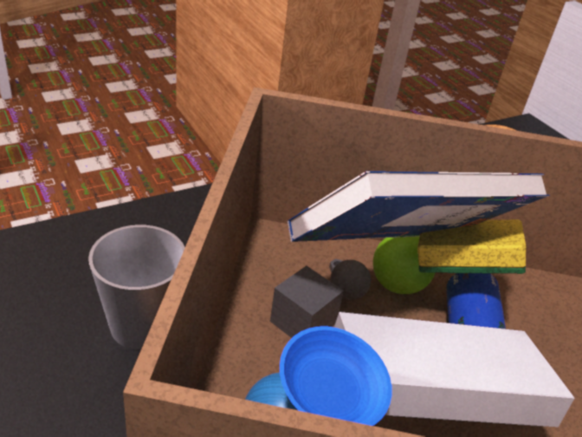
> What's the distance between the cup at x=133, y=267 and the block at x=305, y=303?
17.1 centimetres
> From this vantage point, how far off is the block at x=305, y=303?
60.3 centimetres
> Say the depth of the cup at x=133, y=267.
61.7 centimetres
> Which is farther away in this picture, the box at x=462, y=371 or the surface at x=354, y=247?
the surface at x=354, y=247
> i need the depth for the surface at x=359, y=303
67.9 centimetres
